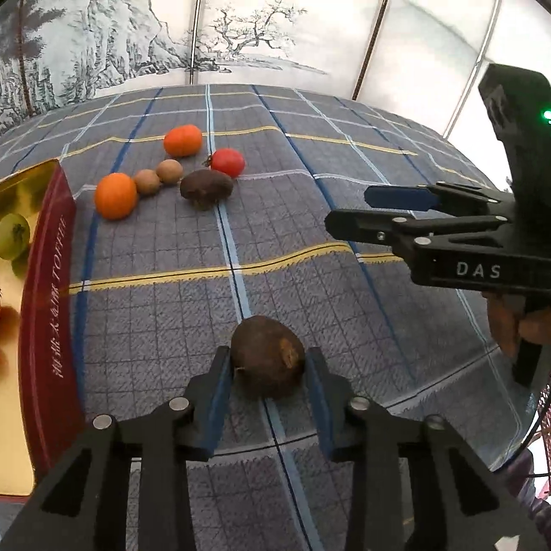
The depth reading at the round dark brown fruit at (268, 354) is 107 millimetres.
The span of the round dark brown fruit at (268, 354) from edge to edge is 33 millimetres.
